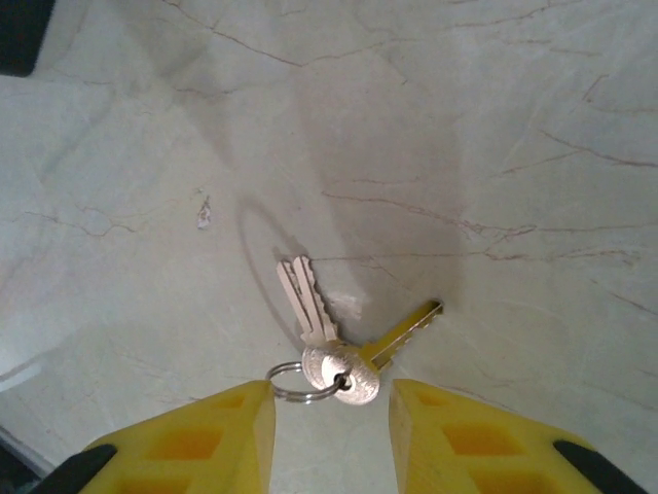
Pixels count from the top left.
> The key at 306,298 — depth? In mm, please. Number only.
114
> What's the distance between the surface at 311,259 and the key at 306,298? In mm, please. Number only.
11
> Which is more close to camera, the surface at 459,371 or the surface at 607,94?
surface at 607,94
> How far is the surface at 330,89 from me, looking through this camera? In mm, please. Number only.
97
